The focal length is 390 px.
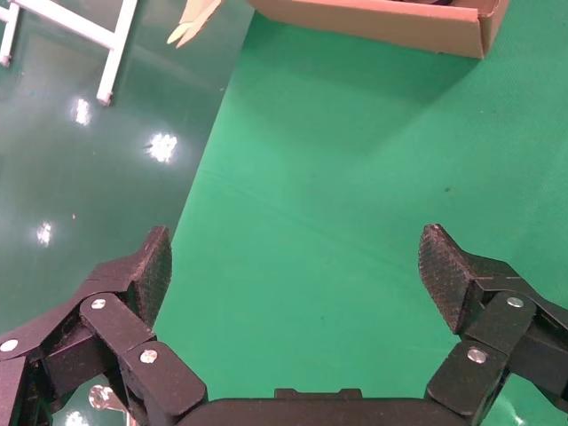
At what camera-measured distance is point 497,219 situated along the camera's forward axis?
0.249 metres

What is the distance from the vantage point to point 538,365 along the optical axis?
0.333 ft

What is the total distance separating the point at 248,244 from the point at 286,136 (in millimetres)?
102

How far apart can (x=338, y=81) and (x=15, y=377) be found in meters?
0.288

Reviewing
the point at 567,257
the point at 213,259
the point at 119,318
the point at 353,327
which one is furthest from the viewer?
the point at 213,259

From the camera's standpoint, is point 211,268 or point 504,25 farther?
point 211,268

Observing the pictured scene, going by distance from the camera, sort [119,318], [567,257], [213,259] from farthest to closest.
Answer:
1. [213,259]
2. [567,257]
3. [119,318]

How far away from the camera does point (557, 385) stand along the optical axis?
100 millimetres

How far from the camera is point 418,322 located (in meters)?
0.272

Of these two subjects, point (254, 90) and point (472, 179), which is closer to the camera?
point (472, 179)

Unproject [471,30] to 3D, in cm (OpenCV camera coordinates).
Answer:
(11.1, -10.8, 23.3)

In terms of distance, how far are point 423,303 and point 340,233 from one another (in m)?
0.079

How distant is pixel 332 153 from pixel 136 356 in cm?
25.1

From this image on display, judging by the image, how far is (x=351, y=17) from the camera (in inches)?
11.18

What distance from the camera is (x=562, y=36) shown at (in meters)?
0.234

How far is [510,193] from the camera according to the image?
246mm

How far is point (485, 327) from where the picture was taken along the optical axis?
0.094m

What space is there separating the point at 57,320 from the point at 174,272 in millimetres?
311

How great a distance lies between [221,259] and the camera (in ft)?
1.205

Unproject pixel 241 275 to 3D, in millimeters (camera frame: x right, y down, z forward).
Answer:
(-39, 58, 354)

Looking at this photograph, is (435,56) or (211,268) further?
(211,268)

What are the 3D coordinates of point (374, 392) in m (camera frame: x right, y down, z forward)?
(0.067, 0.134, 0.286)

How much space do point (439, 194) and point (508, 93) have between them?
0.075 metres
